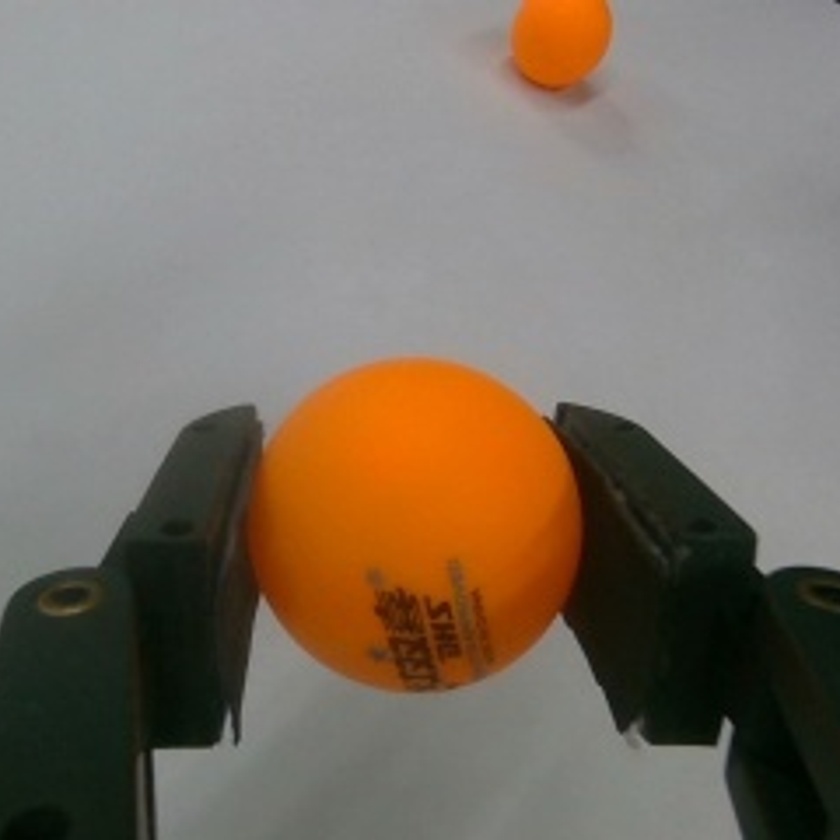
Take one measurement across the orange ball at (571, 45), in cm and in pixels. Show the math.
Actual span: about 3.7 cm
Edge pixels: (512, 45), (607, 45)
Apparent span = 607 - 512 = 95 px
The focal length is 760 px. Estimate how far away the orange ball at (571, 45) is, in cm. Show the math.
Depth = focal length * actual span / apparent span = 760 * 3.7 / 95 = 29.6 cm
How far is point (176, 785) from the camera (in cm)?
15.4
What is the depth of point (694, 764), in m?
0.175
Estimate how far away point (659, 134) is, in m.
0.317
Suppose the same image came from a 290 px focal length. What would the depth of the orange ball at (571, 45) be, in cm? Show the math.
Depth = focal length * actual span / apparent span = 290 * 3.7 / 95 = 11.3 cm
